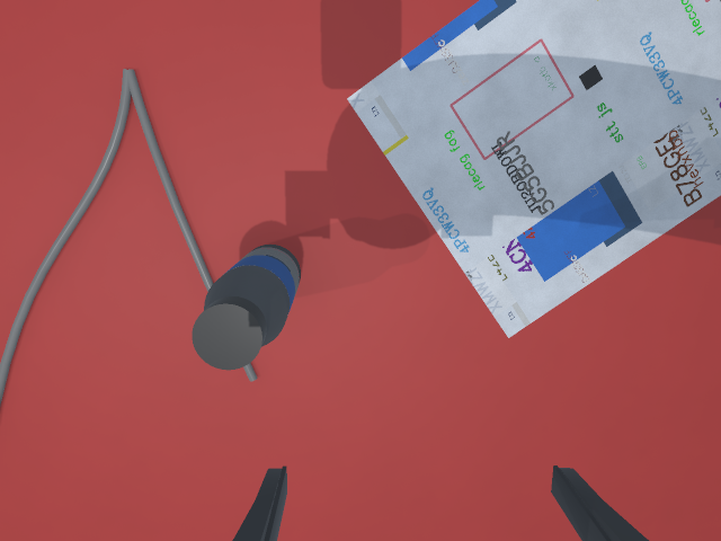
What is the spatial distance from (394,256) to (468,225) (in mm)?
57

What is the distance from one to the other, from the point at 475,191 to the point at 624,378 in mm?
191

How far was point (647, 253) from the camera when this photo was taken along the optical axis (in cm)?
34.4

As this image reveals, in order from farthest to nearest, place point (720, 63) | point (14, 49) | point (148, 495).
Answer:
point (148, 495) → point (720, 63) → point (14, 49)

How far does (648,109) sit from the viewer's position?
32.3 cm

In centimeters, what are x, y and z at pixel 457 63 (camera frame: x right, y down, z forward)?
(6.5, -13.9, 31.1)

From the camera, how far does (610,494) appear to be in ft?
1.26

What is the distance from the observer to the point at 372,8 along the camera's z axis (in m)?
0.30

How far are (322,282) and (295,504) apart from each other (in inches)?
7.20

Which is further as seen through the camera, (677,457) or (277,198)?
(677,457)

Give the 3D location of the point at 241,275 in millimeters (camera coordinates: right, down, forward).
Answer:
(-59, 3, 231)

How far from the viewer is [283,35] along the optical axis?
303 mm

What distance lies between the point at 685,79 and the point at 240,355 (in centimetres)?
34.5

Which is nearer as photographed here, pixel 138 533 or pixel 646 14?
pixel 646 14

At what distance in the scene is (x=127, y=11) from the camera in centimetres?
29.5

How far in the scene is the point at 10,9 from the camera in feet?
0.96

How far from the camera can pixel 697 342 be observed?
0.36 meters

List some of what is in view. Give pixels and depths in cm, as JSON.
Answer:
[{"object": "bottle", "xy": [247, 308], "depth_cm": 20.0}]
